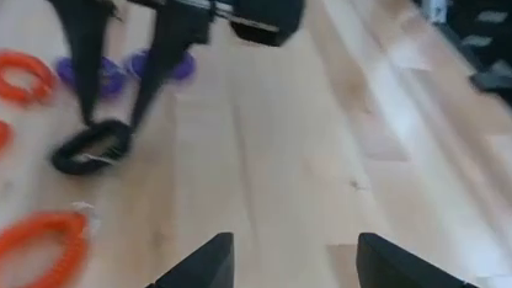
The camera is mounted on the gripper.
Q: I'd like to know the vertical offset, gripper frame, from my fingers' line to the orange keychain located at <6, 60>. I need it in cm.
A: Up: 4.0cm.
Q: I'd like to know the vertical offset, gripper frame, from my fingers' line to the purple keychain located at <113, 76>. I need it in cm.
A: Up: 2.7cm.
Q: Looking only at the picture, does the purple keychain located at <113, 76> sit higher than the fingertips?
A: Yes.
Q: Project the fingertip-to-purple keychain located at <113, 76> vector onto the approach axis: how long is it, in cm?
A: 22.6cm.
